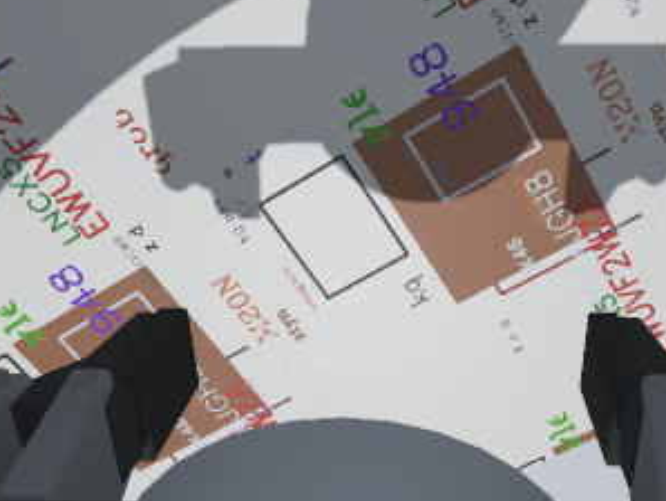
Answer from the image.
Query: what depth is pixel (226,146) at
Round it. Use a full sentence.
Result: Along the camera's viewing axis, pixel (226,146) is 17 centimetres out.
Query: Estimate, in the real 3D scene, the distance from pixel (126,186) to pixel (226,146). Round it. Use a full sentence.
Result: Going straight from pixel (126,186) to pixel (226,146) covers 3 centimetres.
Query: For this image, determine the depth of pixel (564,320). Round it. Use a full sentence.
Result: The distance between the lens and pixel (564,320) is 18 centimetres.
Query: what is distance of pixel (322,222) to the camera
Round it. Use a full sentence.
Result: Measured from the camera, pixel (322,222) is 17 centimetres away.
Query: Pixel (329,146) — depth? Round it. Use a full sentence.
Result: Looking through the camera, pixel (329,146) is about 17 centimetres away.
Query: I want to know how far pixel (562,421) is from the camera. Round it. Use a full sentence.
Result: From the lens, pixel (562,421) is about 19 centimetres away.
